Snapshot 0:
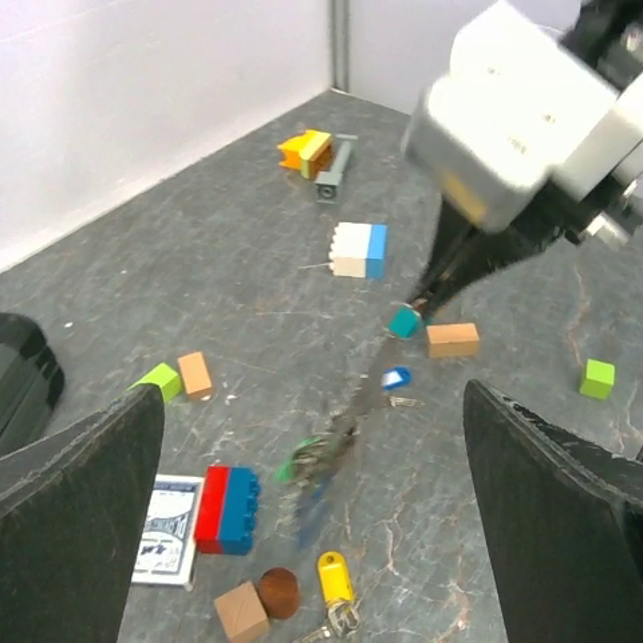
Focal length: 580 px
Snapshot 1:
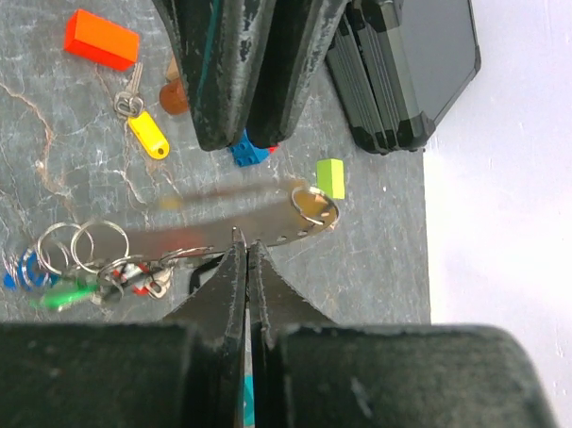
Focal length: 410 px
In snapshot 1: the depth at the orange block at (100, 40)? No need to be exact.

12 in

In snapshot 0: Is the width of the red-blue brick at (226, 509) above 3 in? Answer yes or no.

no

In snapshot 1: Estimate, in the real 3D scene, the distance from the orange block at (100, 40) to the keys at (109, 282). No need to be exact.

7 in

